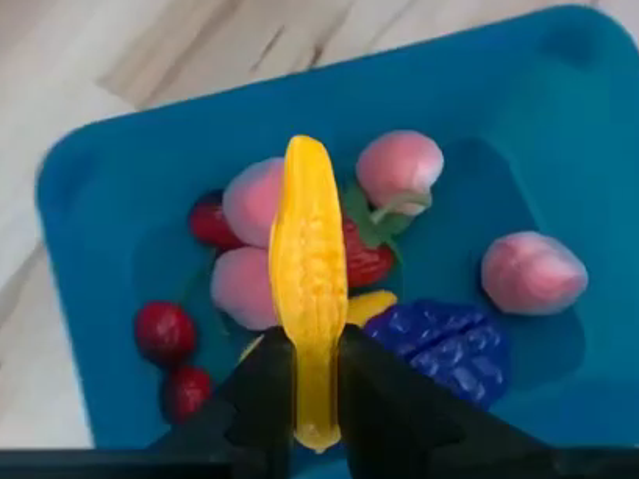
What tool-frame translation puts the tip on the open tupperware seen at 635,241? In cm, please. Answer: right: 11.8 centimeters, up: 0.3 centimeters and forward: 7.0 centimeters
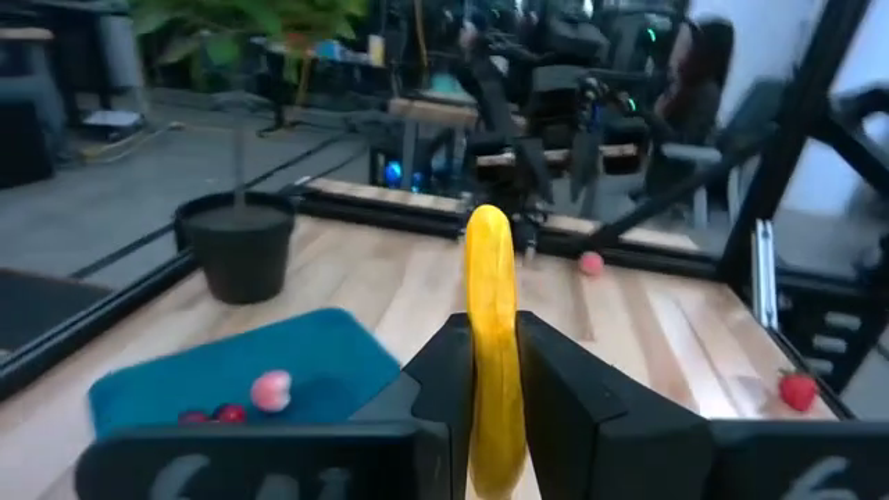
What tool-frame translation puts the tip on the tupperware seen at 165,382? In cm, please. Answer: left: 21.5 centimeters, down: 14.2 centimeters and forward: 17.4 centimeters
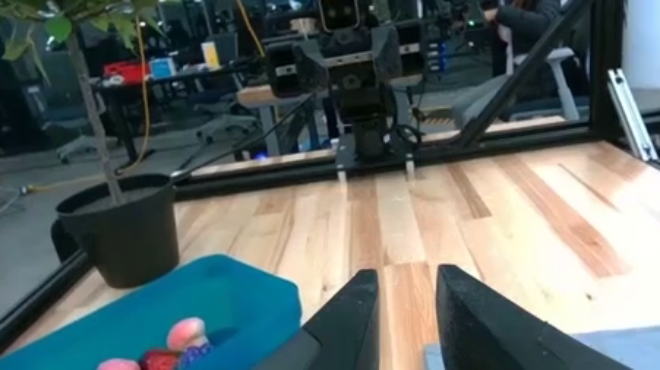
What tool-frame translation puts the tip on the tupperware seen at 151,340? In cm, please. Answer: left: 17.9 centimeters, down: 17.6 centimeters and forward: 22.3 centimeters
